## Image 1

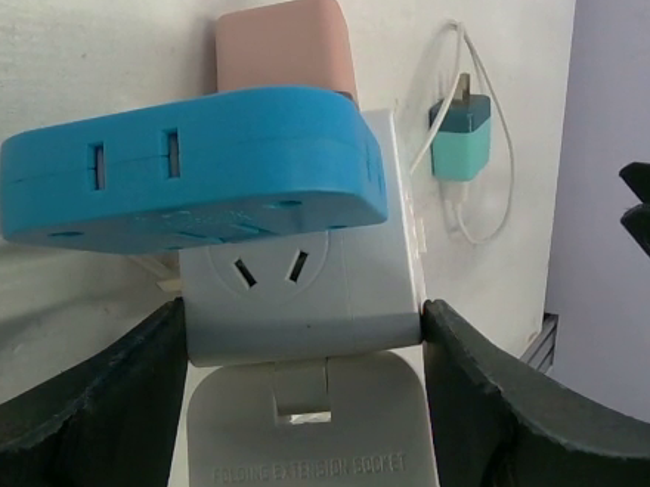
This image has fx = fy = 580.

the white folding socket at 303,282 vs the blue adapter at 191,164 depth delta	4.9 centimeters
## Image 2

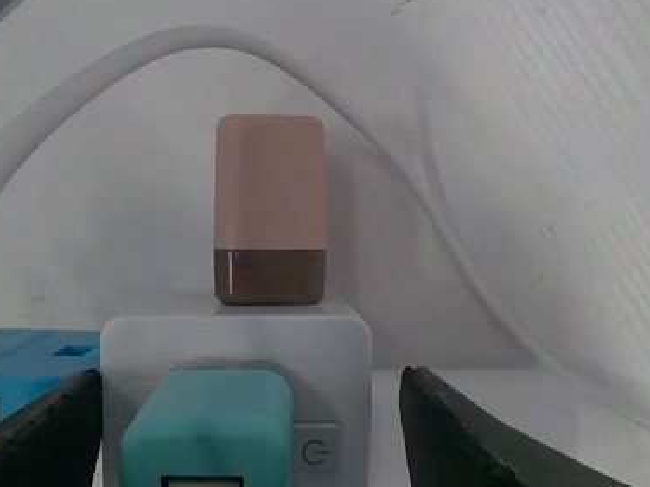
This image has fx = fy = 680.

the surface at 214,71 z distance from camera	22.2 centimeters
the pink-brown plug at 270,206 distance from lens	15.4 centimeters
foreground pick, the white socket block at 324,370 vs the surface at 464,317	the white socket block at 324,370
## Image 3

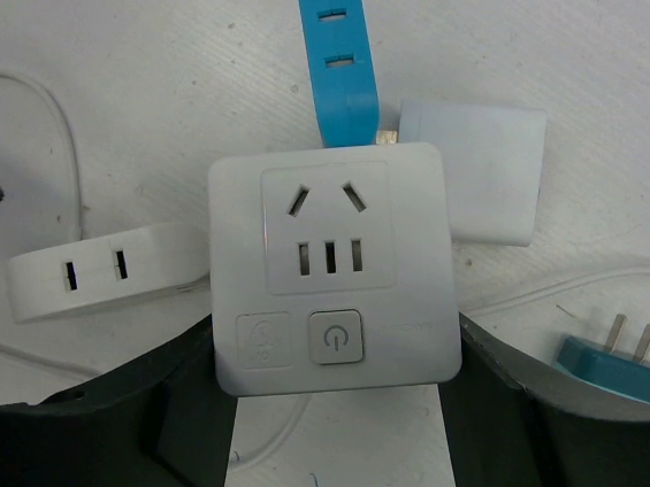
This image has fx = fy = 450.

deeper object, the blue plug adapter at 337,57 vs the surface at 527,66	the surface at 527,66
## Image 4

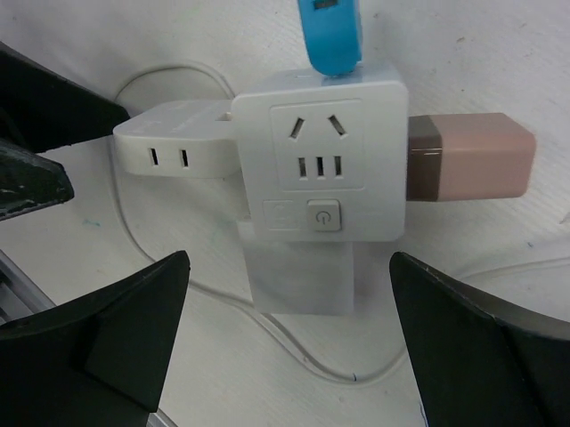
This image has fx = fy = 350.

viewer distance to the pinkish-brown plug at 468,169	11.2 centimeters
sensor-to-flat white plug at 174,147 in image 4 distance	13.1 centimeters
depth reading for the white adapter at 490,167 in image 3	17.6 centimeters
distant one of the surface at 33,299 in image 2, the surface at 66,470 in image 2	the surface at 33,299 in image 2
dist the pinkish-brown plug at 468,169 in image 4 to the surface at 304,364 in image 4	15.9 centimeters
